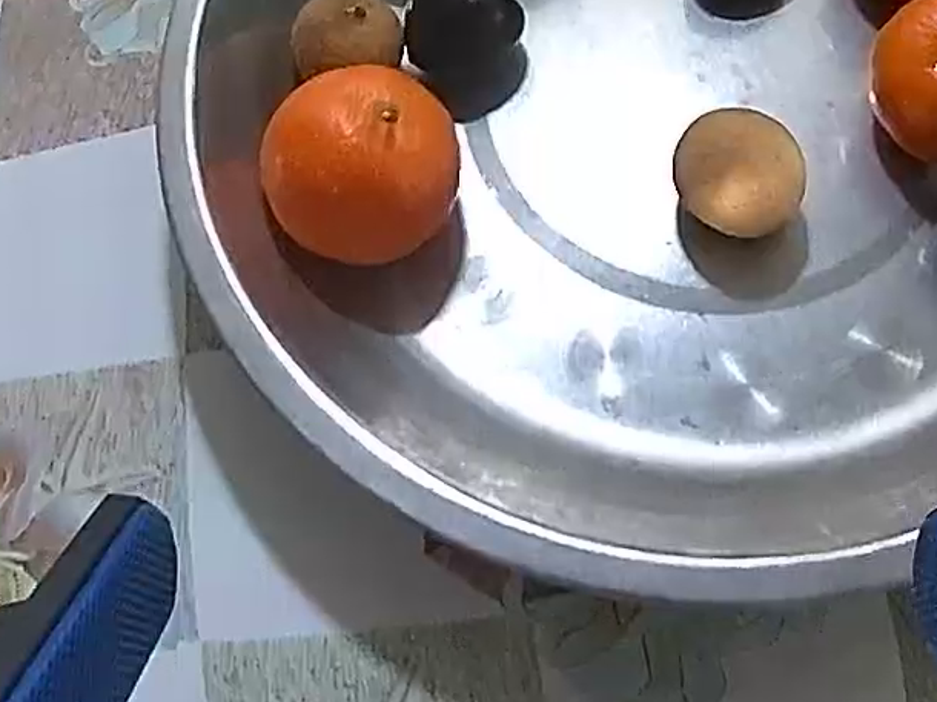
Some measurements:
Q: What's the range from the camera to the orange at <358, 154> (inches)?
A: 6.7
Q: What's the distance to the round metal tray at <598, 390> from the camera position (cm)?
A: 18.1
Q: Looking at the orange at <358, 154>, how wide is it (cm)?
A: 3.8
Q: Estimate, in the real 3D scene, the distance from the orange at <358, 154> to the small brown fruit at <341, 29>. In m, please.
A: 0.040
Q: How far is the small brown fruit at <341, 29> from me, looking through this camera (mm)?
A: 196
